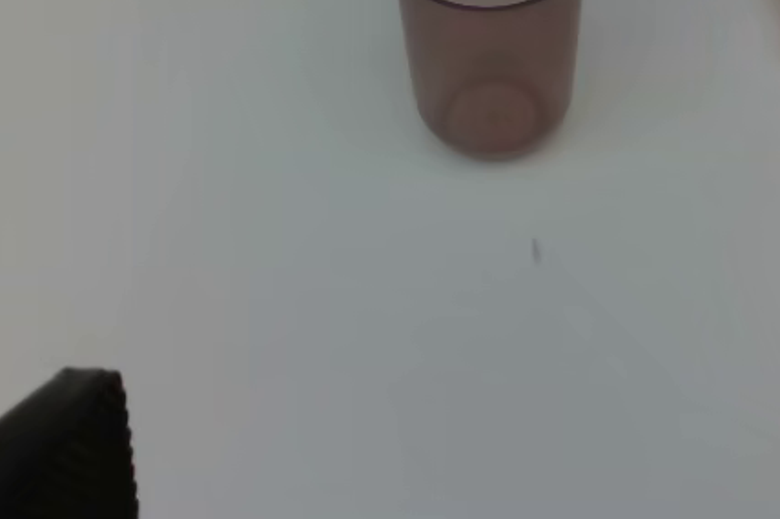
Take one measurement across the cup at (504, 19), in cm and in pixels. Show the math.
Actual size ≈ 6.2 cm
Edges: (401, 19), (578, 19)
Size in the image = 578 − 401 = 177 px
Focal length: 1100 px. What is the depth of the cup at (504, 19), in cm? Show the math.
Depth = focal length × actual size / size in the image = 1100 × 6.2 / 177 = 38.5 cm
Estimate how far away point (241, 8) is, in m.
0.492
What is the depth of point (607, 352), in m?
0.385
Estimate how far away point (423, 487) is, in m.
0.358
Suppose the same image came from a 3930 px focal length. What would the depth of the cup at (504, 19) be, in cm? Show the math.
Depth = focal length × actual size / size in the image = 3930 × 6.2 / 177 = 137.7 cm
